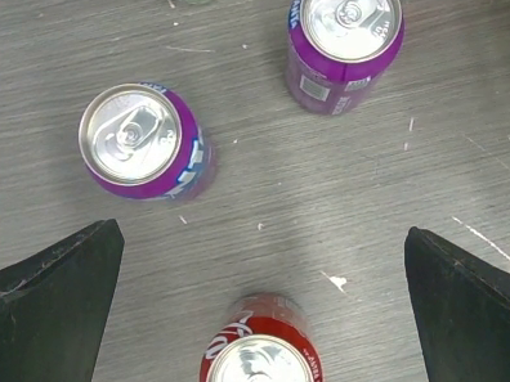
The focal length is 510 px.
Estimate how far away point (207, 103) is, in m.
0.380
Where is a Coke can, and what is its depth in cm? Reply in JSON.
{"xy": [262, 376], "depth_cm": 25.0}
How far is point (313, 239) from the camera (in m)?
0.370
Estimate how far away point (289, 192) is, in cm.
37.3
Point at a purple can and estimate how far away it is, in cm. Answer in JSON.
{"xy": [348, 26], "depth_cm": 26.9}
